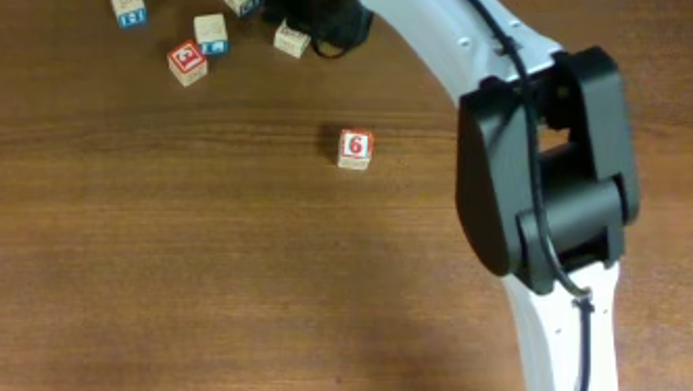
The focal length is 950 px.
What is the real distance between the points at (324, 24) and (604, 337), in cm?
37.3
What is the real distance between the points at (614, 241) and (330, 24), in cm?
36.1
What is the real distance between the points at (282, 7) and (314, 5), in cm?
4.2
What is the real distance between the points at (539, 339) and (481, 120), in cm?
17.7
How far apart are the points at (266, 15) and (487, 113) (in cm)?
38.4
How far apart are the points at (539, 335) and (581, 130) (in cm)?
13.6
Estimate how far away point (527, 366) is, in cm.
66.2
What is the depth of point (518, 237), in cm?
56.2
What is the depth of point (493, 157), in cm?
54.4
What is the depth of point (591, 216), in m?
0.57
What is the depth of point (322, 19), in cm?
86.4
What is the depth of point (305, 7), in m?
0.86
